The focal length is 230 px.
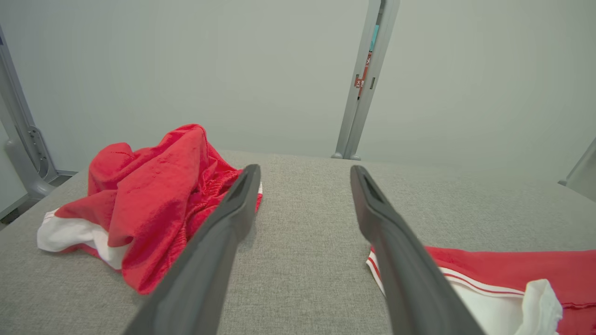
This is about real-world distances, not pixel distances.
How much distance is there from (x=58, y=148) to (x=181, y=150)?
83.3 cm

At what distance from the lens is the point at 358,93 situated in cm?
68.9

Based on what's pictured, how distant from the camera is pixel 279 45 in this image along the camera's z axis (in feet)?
2.007

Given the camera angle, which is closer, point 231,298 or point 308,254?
point 231,298

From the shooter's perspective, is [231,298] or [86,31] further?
[86,31]

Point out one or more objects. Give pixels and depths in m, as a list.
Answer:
- flat garment (512, 275): 0.233 m
- crumpled red garment (154, 195): 0.177 m

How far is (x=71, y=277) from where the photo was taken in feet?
0.629

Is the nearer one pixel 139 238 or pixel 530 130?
pixel 139 238

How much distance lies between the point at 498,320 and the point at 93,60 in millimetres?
945

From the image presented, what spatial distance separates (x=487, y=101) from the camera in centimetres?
72.4

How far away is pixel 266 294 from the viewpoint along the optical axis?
0.202 meters

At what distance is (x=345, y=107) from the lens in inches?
27.88

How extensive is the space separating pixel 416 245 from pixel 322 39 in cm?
65.0

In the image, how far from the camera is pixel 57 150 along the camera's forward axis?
708mm

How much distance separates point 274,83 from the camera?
2.161 feet

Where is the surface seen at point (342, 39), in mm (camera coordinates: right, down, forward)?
(120, -330, 614)

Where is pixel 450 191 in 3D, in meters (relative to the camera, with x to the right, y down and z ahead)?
(0.269, 0.054, 0.399)

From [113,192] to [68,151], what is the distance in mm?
792
